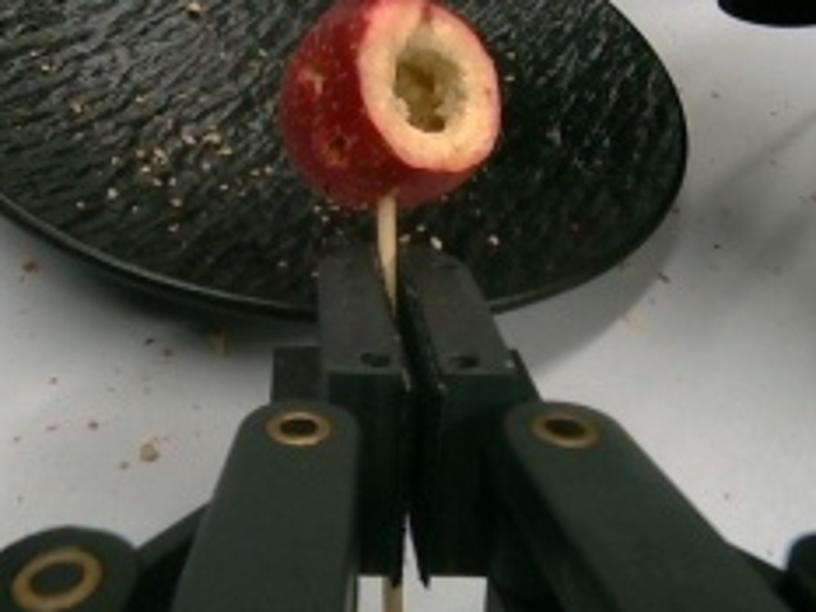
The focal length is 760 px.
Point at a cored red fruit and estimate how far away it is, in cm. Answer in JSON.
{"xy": [386, 106], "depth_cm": 8.8}
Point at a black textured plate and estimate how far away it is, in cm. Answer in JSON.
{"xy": [110, 19], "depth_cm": 22.2}
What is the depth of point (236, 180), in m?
0.182
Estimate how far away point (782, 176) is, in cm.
23.4
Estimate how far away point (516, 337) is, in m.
0.174
